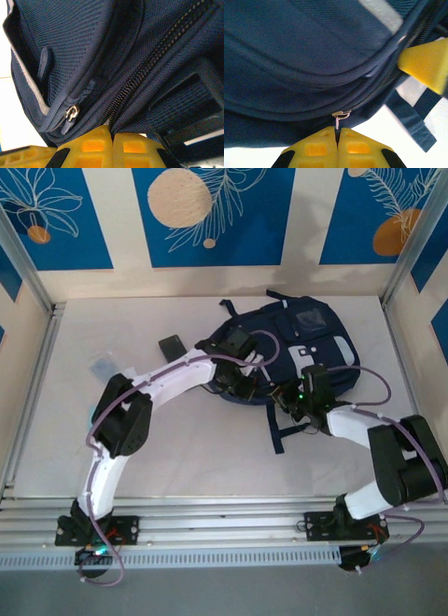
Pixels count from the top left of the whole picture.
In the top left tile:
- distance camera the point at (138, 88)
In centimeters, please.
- 7.1 cm
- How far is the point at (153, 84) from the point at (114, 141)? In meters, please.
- 0.035 m
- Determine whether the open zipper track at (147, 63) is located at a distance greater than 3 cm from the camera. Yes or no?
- Yes
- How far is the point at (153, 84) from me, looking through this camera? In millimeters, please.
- 66 mm
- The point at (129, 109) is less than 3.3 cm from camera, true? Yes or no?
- No
